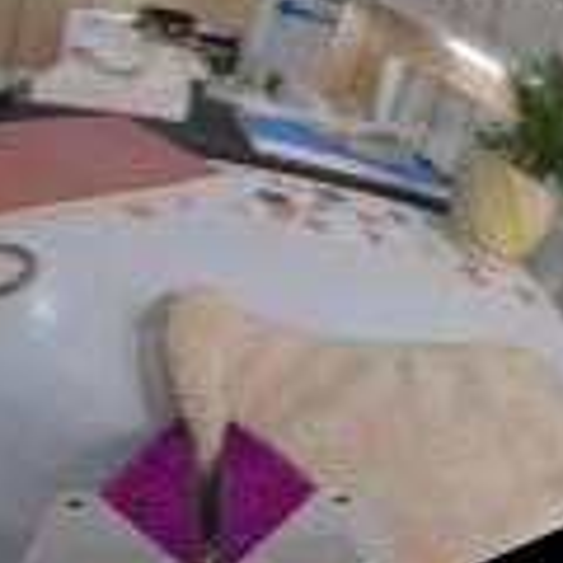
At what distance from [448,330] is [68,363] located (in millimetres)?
330

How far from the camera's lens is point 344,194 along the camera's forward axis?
1.951ft

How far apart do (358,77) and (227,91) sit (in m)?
5.02

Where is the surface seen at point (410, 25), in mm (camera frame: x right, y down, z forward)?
(2072, -3647, 4925)

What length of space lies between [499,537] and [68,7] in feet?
19.35

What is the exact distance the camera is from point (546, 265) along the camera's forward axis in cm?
392.5

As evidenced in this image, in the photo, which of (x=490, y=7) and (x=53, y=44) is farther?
(x=53, y=44)

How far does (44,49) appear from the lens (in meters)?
4.07

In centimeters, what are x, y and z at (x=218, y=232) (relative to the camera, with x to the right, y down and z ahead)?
(-5.9, -4.7, 38.4)

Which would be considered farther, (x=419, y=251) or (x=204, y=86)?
(x=204, y=86)

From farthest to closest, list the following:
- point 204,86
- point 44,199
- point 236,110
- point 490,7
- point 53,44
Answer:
point 53,44 > point 490,7 > point 204,86 > point 236,110 > point 44,199

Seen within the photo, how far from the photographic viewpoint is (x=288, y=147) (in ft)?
2.39

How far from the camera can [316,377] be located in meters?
0.24

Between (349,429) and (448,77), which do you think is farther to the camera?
(448,77)

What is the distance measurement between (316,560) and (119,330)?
0.661 ft

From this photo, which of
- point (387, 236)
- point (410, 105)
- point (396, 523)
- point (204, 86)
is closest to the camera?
point (396, 523)

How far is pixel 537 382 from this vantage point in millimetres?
309

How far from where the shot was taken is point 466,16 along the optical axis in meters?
3.79

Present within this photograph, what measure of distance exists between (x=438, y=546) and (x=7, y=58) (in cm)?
606.9

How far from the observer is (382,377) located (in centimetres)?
25.5

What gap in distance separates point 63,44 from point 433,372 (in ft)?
18.87

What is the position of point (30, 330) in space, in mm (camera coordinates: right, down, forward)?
(-149, 31, 212)

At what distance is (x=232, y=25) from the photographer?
462.2cm
